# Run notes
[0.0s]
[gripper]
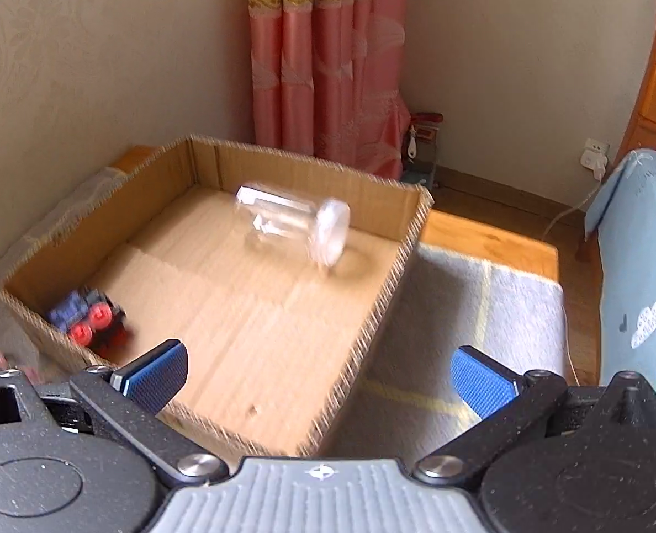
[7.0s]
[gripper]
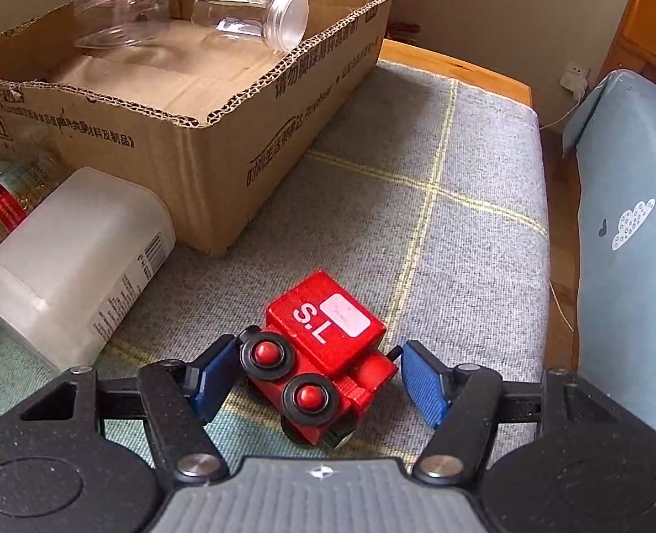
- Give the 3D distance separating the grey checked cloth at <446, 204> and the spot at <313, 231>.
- Approximately 8.1 cm.
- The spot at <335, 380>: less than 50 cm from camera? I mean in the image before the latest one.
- Yes.
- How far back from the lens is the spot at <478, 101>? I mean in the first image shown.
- Approximately 118.1 cm.
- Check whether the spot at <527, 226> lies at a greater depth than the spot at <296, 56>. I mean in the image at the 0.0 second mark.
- Yes.
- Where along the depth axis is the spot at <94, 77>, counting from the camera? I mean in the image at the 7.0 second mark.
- Approximately 25.9 cm.
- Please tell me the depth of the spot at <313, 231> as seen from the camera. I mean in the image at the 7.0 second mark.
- Approximately 20.8 cm.
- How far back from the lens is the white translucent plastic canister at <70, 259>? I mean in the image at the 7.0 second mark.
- Approximately 13.7 cm.
